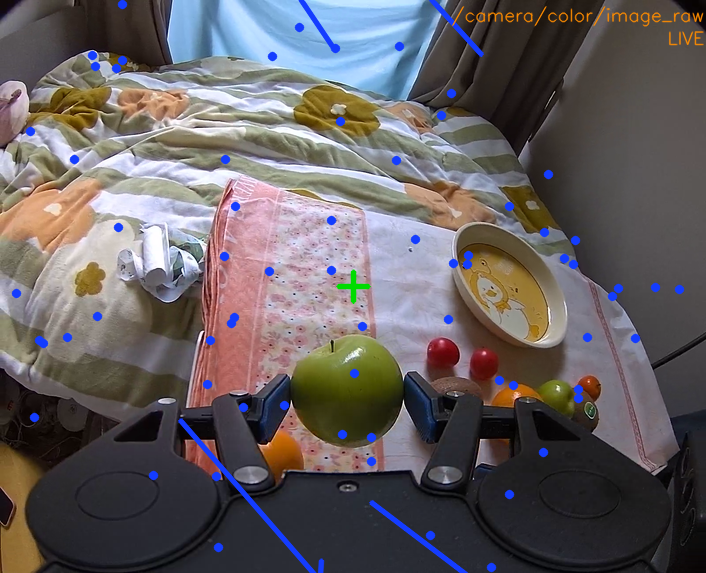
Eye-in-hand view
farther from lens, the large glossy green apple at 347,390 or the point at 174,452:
The large glossy green apple at 347,390.
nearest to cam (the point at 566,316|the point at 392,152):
The point at 566,316.
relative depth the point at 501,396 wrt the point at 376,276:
-79 millimetres.
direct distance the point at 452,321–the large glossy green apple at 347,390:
260 millimetres.
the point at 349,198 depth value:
711 millimetres.
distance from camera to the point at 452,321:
360 millimetres.
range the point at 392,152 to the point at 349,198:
244 millimetres.
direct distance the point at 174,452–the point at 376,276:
315 millimetres.
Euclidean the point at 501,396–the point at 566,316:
191 millimetres.
